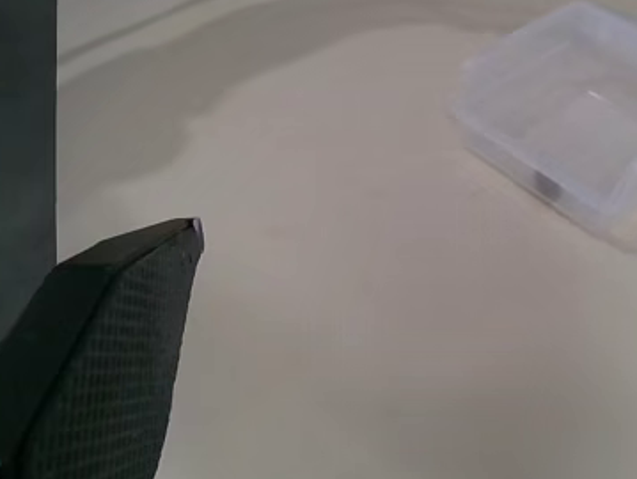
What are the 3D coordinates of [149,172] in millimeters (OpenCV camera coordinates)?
(-89, -36, 380)

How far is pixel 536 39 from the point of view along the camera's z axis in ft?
1.208

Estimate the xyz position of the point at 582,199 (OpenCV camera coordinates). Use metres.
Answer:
(0.131, -0.020, 0.336)

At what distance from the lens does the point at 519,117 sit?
0.377 m

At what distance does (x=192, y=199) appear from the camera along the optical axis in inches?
14.35

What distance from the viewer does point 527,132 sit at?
1.215 ft

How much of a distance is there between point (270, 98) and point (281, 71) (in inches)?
1.02

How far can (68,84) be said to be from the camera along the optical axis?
0.431m

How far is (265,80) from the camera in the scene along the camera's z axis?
42.4cm

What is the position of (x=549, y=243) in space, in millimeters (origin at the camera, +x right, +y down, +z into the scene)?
(110, 2, 326)

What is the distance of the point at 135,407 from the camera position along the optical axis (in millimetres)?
80

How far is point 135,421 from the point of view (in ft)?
0.263

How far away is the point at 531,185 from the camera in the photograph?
0.348 metres
